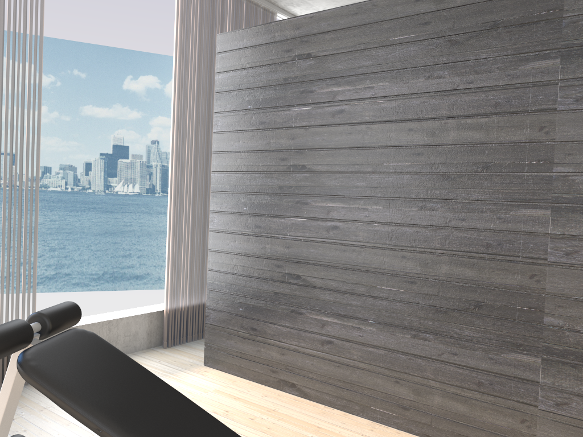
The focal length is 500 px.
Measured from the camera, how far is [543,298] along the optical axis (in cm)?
210

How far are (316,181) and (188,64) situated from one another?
154 centimetres

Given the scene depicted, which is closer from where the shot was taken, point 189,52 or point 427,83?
point 427,83

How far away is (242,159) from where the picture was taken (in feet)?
10.1

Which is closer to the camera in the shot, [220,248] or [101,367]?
[101,367]

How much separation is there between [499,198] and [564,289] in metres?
0.45

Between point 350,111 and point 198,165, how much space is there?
5.05 ft

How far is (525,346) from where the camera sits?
2135 mm

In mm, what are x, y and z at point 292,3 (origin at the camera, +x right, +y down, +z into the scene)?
(12, -1816, 4254)

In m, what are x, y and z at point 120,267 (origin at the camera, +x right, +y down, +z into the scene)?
(-10.50, 3.02, 30.97)

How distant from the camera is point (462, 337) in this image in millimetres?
2294

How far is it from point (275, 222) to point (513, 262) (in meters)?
1.31

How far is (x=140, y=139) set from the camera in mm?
31053

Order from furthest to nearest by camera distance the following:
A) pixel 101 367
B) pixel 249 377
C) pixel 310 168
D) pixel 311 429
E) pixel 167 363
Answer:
pixel 167 363, pixel 249 377, pixel 310 168, pixel 311 429, pixel 101 367

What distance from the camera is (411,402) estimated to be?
8.01 ft

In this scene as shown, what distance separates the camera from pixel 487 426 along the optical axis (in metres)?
2.23

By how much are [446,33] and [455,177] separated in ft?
2.19

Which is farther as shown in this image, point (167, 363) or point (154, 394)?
point (167, 363)

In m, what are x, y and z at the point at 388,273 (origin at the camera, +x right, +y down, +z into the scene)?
(0.48, 0.27, 2.52)

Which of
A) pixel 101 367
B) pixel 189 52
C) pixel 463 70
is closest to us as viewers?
pixel 101 367

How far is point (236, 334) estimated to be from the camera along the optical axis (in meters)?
3.13

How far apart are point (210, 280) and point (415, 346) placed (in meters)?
1.41

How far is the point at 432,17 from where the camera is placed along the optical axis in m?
2.38
